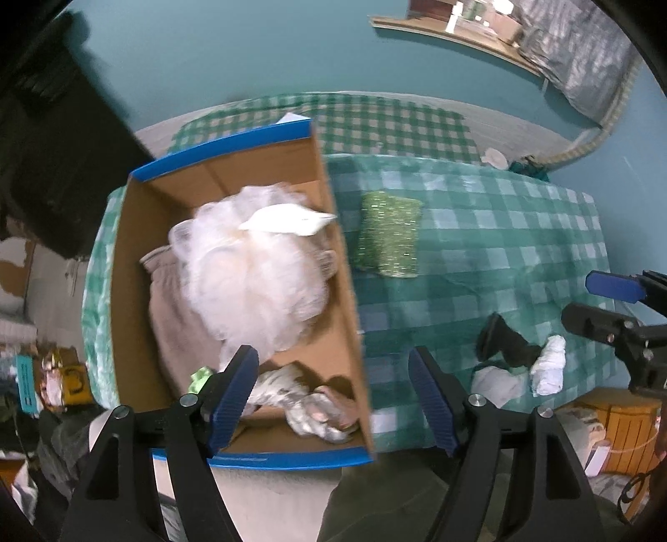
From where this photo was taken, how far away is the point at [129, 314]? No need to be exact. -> 202 mm
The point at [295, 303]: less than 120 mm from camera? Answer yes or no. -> No
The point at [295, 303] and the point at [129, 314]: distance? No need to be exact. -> 183 mm
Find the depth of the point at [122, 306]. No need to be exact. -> 193 mm
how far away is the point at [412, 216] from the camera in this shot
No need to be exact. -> 298 mm
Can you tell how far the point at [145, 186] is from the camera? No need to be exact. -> 237 mm
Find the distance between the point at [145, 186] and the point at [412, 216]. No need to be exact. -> 338 mm
